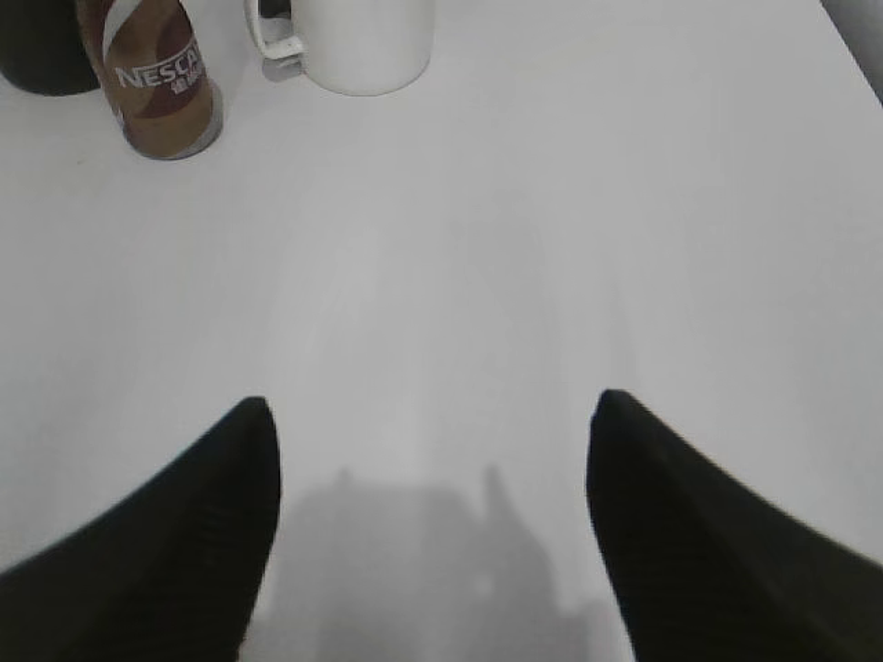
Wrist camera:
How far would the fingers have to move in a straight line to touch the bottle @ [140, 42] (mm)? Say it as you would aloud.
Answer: Two hundred ninety-five millimetres
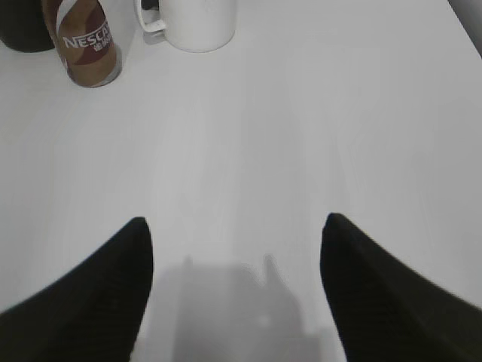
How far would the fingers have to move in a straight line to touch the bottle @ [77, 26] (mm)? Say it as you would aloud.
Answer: Two hundred ninety-five millimetres
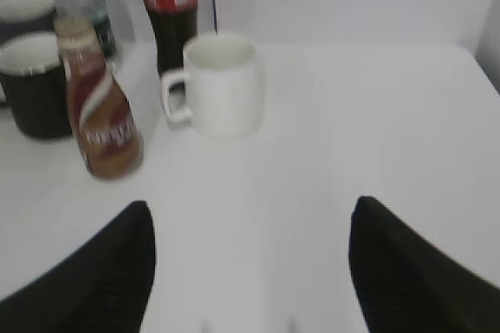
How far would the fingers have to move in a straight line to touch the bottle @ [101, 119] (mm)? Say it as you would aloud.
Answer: Two hundred eighty-eight millimetres
